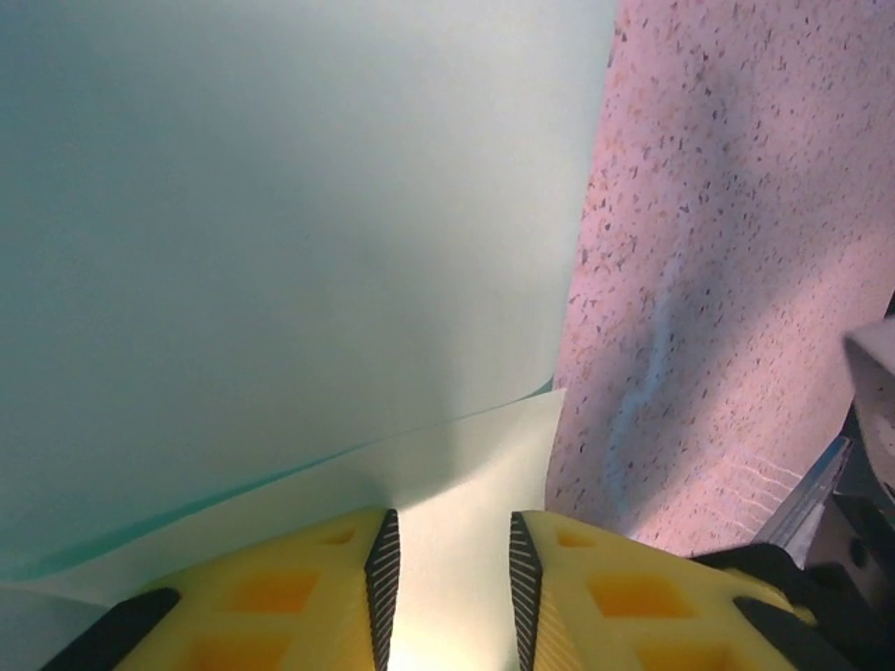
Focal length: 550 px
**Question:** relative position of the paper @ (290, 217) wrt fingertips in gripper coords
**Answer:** 2.0 cm left / 5.6 cm up / 0.3 cm back

